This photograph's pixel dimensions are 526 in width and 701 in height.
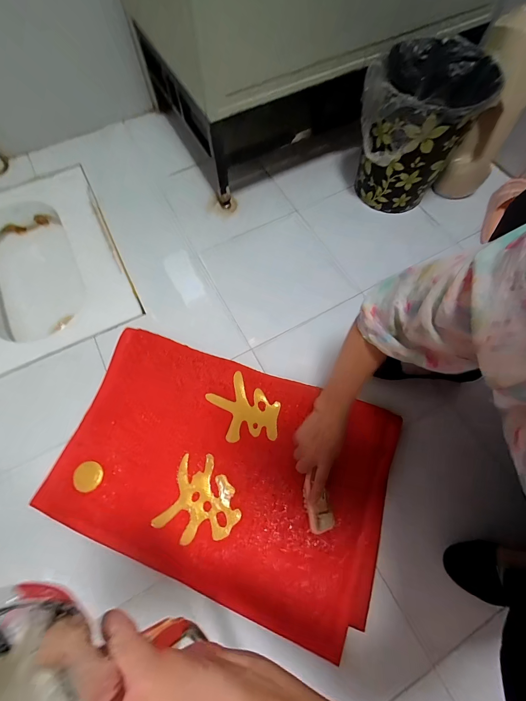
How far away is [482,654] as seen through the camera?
43.9 cm

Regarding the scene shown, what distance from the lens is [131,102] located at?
899 mm

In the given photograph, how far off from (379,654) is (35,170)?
4.540 ft

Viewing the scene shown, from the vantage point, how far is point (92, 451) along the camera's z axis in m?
0.554

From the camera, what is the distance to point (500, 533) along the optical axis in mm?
522

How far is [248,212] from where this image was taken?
80.1 centimetres

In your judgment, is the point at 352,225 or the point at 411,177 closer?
the point at 411,177

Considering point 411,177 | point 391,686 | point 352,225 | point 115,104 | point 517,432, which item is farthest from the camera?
point 115,104

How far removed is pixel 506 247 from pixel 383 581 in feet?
1.814

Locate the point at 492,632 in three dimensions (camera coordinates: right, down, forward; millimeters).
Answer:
(353, 433, 448)

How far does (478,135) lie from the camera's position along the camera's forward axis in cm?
64.1

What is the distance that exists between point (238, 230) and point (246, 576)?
751 mm

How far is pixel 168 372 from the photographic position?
58.5 centimetres

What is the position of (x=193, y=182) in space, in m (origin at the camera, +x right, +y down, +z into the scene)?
(-0.193, -0.468, 0.813)

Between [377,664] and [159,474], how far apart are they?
1.505 ft

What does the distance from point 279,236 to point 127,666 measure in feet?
2.548

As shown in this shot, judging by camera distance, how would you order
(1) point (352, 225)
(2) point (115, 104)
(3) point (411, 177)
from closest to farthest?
(3) point (411, 177) < (1) point (352, 225) < (2) point (115, 104)

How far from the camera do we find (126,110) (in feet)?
3.043

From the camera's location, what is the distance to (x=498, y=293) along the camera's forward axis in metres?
0.232

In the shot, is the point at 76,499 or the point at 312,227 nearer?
the point at 76,499

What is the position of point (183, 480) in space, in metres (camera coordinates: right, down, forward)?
(-0.147, 0.240, 0.538)

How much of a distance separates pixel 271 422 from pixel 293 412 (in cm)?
4.6

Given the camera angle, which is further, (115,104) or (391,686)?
(115,104)
